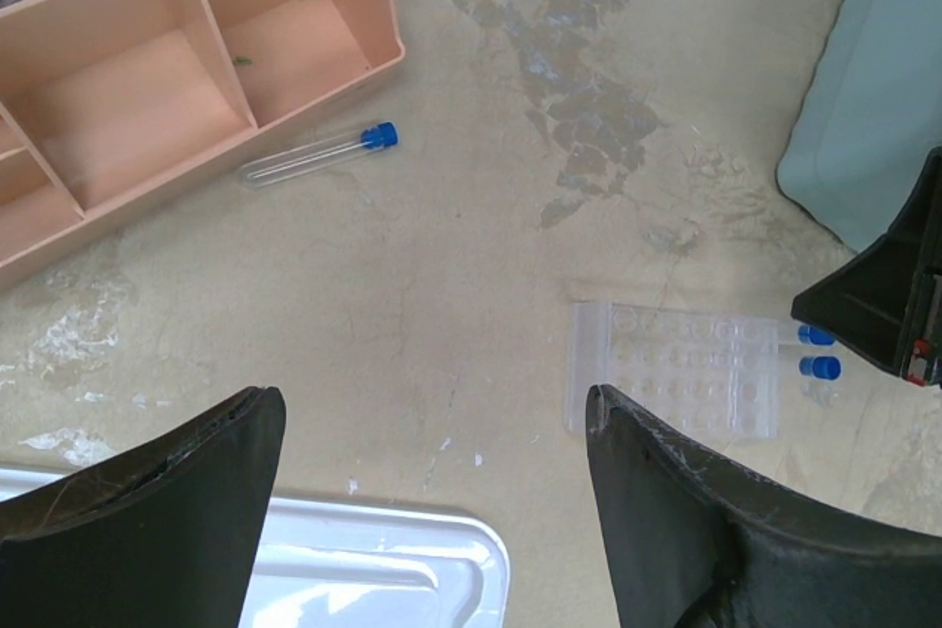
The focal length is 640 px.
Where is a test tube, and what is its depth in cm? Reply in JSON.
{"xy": [374, 137], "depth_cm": 33.6}
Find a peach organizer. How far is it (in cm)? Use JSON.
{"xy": [49, 115], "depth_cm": 26.4}
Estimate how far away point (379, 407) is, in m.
0.34
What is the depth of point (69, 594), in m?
0.07
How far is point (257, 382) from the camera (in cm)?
31.6
